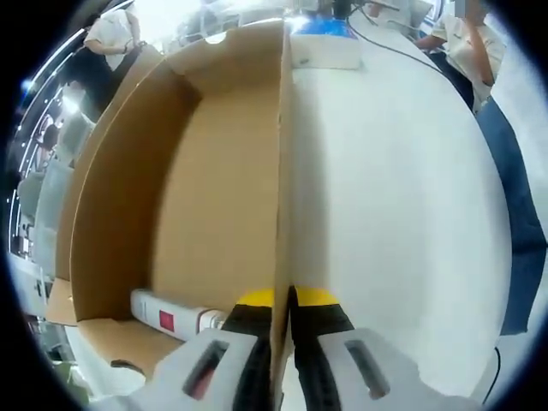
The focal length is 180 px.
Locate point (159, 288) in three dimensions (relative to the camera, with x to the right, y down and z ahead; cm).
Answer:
(-12.0, 7.8, 13.3)

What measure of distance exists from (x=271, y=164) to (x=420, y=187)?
5.54 inches

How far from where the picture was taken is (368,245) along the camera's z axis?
0.125m

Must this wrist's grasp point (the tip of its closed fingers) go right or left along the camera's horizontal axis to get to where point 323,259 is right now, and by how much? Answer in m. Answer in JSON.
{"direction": "right", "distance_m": 0.032}

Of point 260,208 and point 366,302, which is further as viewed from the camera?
point 260,208

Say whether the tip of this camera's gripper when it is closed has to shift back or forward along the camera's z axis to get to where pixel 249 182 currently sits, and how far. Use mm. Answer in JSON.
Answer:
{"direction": "forward", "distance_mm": 31}

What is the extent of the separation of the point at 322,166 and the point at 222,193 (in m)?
0.091

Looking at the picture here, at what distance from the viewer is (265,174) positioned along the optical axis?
0.156 meters

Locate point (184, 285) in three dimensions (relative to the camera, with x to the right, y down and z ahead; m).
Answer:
(-0.088, 0.069, 0.134)

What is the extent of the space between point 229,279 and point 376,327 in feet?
0.407

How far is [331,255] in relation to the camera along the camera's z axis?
0.128 meters

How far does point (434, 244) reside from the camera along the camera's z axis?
0.114 m

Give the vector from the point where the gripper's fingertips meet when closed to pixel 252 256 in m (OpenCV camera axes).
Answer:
(-0.021, -0.013, 0.012)

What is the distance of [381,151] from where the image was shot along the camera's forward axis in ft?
0.481

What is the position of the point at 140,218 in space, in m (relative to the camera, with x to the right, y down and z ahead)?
(-0.144, 0.010, 0.142)

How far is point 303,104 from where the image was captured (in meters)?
0.177

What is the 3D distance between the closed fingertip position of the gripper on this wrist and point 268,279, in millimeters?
11

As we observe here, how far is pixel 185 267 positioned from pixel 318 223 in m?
0.122

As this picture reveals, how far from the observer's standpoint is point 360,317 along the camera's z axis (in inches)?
4.31

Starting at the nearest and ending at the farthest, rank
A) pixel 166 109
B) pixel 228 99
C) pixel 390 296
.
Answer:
1. pixel 390 296
2. pixel 166 109
3. pixel 228 99

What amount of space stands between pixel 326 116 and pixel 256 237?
0.139 metres

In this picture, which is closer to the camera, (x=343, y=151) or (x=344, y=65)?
(x=343, y=151)

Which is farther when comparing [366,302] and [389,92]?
[389,92]

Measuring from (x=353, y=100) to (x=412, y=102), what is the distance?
90 millimetres

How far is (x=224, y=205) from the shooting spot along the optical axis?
6.00 inches

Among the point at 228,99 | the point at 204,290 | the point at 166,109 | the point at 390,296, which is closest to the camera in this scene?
the point at 390,296

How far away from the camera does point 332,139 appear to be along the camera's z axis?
0.517ft
